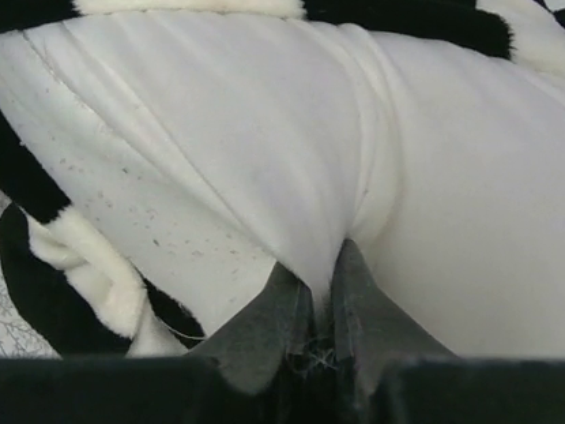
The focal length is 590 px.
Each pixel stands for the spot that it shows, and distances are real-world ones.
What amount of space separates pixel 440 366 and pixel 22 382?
0.94 inches

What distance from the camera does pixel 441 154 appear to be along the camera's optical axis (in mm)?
182

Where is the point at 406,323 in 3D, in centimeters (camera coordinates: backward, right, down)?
(-9.1, 1.9, 1.7)

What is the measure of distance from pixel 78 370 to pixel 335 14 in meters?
0.18

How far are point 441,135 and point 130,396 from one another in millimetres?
164

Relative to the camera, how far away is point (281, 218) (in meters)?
0.15

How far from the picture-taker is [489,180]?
0.18 m

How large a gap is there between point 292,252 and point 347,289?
0.135 ft

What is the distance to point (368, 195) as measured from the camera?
0.17 meters

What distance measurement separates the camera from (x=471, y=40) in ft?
0.66

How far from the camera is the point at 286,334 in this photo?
0.292ft

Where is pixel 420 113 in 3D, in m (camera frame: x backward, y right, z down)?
(-0.183, 0.044, -0.031)

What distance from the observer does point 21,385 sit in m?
0.04

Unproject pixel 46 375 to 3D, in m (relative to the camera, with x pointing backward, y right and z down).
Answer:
(-0.035, -0.013, 0.009)

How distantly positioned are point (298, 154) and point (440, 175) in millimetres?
48

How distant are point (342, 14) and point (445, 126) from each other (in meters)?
0.05

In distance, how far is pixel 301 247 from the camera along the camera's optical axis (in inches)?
5.83

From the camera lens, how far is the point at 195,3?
0.614 feet
